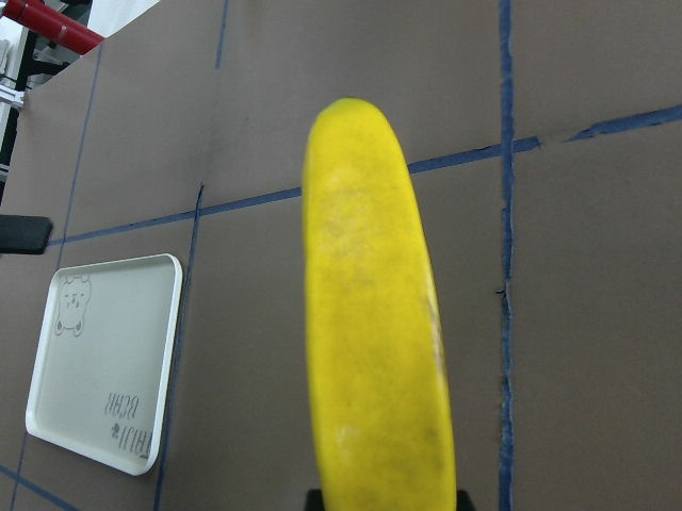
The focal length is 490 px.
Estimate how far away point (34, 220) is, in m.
0.333
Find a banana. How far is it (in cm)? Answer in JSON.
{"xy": [377, 380], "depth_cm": 11.5}
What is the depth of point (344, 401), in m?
0.116
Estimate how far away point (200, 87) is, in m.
0.688
